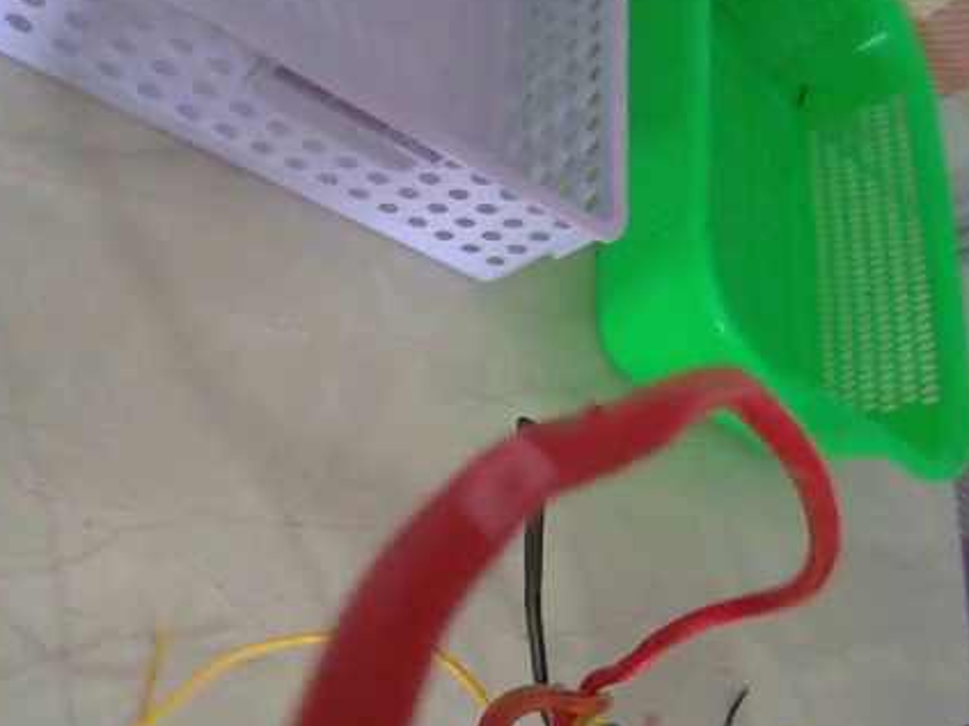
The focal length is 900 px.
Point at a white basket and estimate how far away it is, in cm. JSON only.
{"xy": [411, 69], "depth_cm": 44.0}
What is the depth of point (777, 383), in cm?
40.8
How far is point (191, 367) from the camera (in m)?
0.332
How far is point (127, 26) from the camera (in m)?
0.291
